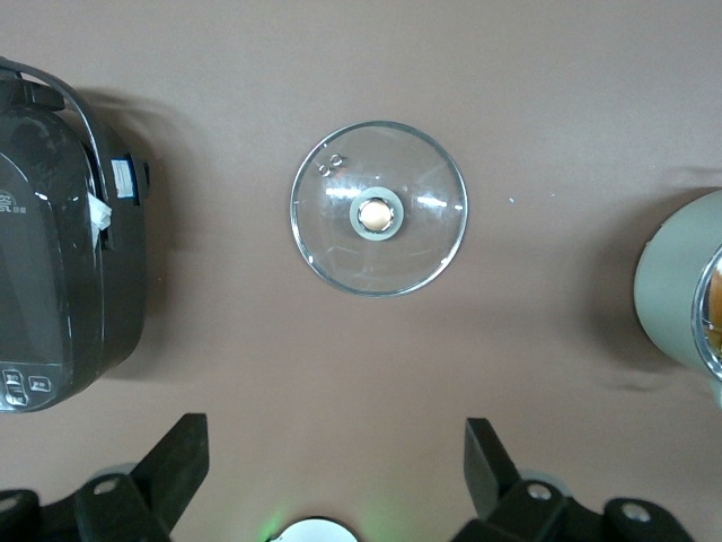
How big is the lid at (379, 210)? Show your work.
Actual span ≈ 23.8 cm
Edge pixels: (379, 121), (379, 296)
Span in the image = 296 - 121 = 175 px
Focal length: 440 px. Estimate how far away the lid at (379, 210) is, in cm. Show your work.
Depth = focal length · actual span / span in the image = 440 · 23.8 / 175 = 59.8 cm
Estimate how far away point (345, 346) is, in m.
0.647
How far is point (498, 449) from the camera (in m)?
0.127
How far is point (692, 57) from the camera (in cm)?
54.8
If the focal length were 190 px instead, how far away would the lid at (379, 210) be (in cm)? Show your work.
Depth = focal length · actual span / span in the image = 190 · 23.8 / 175 = 25.8 cm
